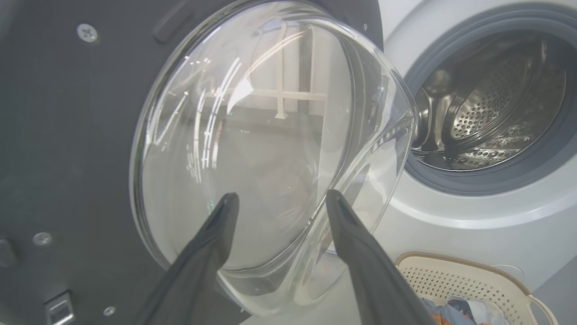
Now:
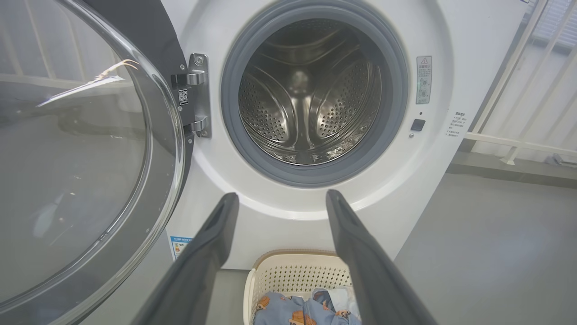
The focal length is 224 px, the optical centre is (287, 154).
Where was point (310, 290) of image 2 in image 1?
[441, 296]
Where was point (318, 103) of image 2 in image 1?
[458, 102]
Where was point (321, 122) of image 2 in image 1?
[457, 122]
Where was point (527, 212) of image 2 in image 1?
out of view
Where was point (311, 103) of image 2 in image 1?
[451, 102]
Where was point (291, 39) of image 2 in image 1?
hidden
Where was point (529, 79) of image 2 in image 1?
out of view
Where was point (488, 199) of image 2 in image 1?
out of view
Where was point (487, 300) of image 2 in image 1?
out of view
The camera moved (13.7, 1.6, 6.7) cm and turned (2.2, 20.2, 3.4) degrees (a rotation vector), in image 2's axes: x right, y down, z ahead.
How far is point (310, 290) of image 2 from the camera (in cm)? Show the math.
Same point in image 1: (441, 296)
Lens distortion: too large to triangulate
Depth ≈ 54.1 cm
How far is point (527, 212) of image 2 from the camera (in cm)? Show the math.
Same point in image 1: out of view, so can't triangulate
Depth ≈ 98.2 cm
